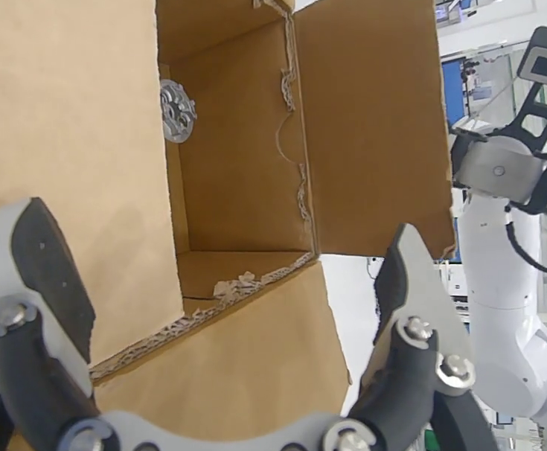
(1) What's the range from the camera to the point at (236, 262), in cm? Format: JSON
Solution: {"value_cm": 32.2}
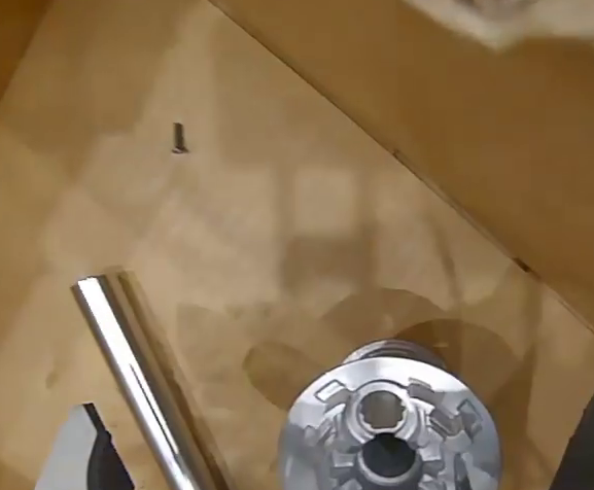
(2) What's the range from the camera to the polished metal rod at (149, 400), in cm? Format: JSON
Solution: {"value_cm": 17.8}
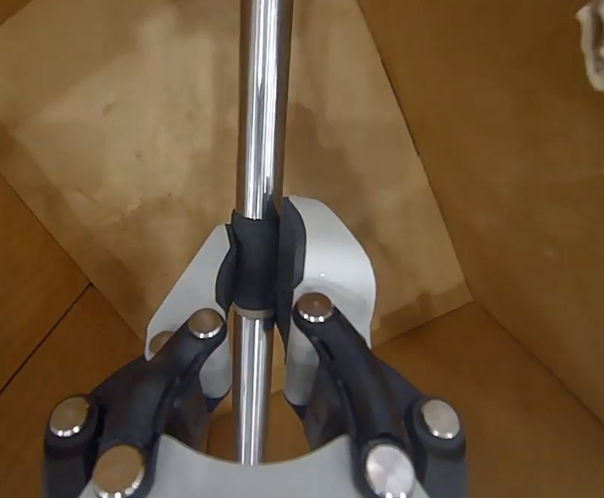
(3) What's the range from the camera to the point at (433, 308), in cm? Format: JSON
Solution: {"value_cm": 26.9}
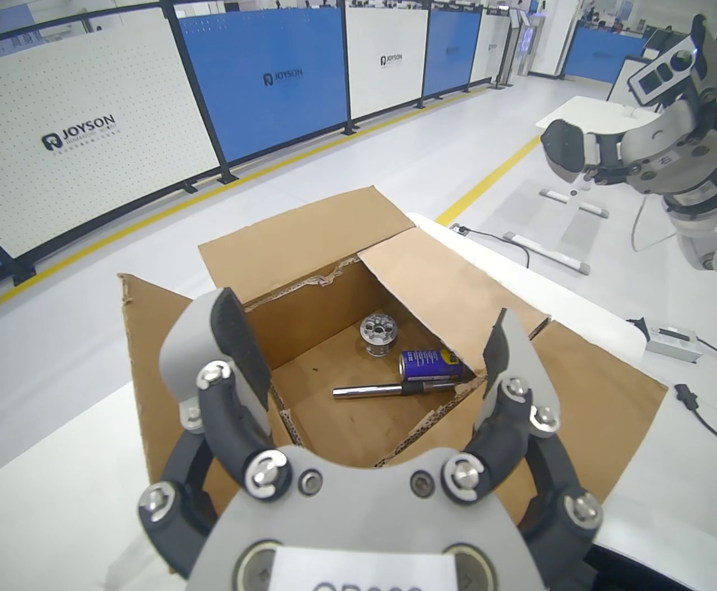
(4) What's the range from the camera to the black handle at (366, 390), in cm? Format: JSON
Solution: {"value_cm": 39.3}
